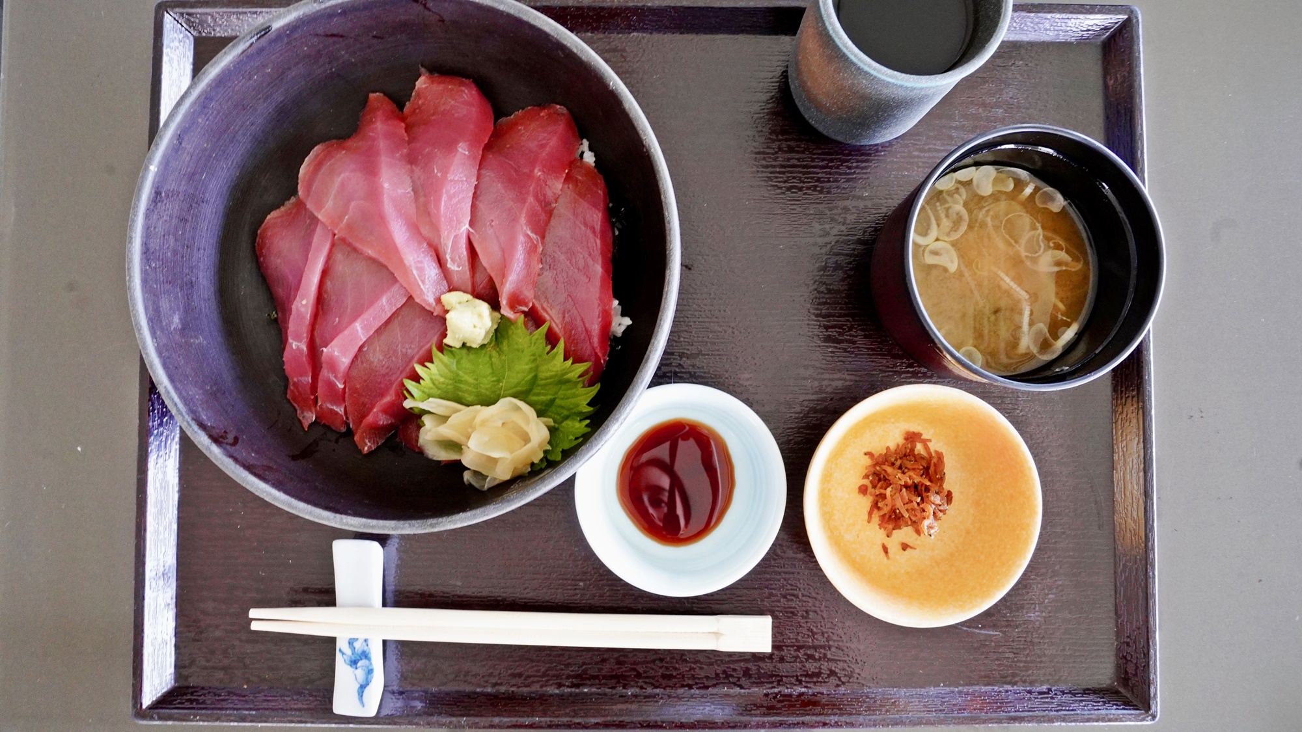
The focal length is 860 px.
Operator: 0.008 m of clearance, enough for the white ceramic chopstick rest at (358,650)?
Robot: No
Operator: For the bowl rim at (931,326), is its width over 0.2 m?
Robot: No
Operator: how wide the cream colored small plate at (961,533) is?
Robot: 0.104 m
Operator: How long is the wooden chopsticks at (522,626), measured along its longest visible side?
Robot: 0.220 m
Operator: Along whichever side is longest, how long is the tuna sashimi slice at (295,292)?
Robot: 0.095 m
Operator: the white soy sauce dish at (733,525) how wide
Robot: 0.090 m
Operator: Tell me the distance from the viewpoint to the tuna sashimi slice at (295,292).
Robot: 0.354 m
